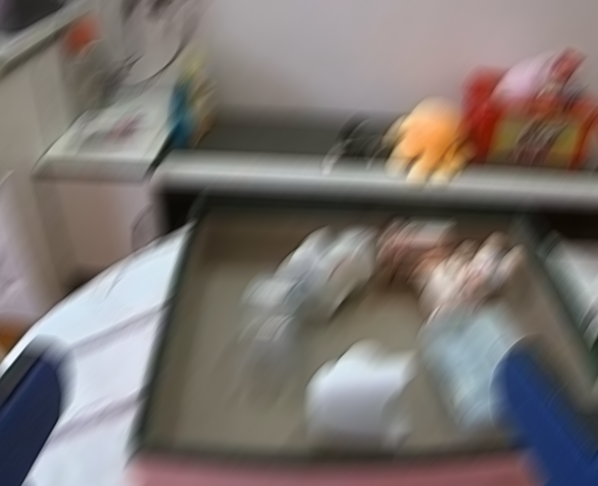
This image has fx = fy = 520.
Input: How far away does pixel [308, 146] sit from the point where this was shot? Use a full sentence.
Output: The z-distance from the camera to pixel [308, 146] is 1291 mm.
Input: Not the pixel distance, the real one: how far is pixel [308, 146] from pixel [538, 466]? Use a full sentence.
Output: The direct distance between pixel [308, 146] and pixel [538, 466] works out to 1236 mm.
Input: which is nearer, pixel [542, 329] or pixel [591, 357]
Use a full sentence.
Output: Weighing pixel [542, 329] against pixel [591, 357] for camera distance, the nearer is pixel [591, 357].
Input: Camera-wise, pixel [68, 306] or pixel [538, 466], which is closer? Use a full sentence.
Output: Out of pixel [68, 306] and pixel [538, 466], closest to the camera is pixel [538, 466].
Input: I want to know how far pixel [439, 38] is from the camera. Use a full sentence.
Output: Measured from the camera, pixel [439, 38] is 1304 mm away.
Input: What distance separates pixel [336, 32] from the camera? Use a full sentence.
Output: In camera coordinates, pixel [336, 32] has a depth of 1306 mm.
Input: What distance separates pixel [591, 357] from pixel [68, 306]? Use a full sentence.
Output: Pixel [591, 357] and pixel [68, 306] are 384 mm apart.
